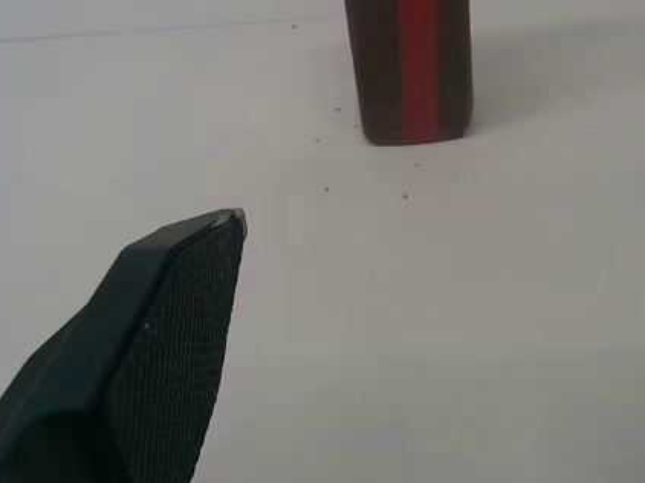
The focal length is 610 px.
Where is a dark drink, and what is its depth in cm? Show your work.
Pixel: (387, 80)
Edge pixels: (355, 68), (469, 58)
Apparent size = sqrt((469 - 355)^2 + (68 - 58)^2) = 114 px
Physical size ≈ 4.0 cm
Depth = focal length * physical size / apparent size = 610 * 4.0 / 114 = 21.4 cm
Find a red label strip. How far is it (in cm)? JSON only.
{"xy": [418, 68], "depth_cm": 21.0}
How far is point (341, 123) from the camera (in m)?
0.232
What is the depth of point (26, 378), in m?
0.059
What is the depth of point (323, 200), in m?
0.196
